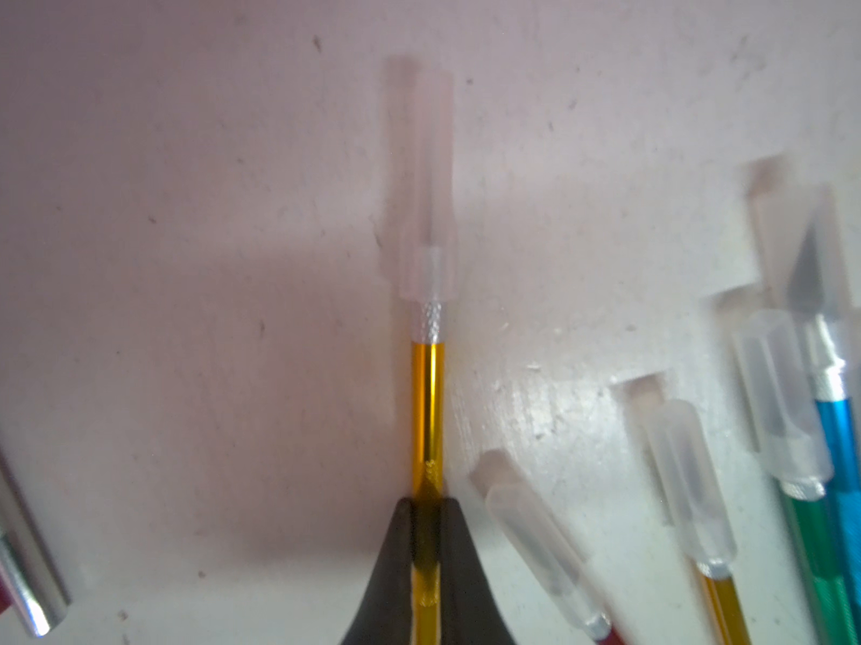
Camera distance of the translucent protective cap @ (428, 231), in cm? 8.0
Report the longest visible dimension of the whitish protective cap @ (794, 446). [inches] 1.7
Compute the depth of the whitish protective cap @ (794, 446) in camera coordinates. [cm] 8.8
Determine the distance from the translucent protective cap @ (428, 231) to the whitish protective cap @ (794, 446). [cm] 10.1
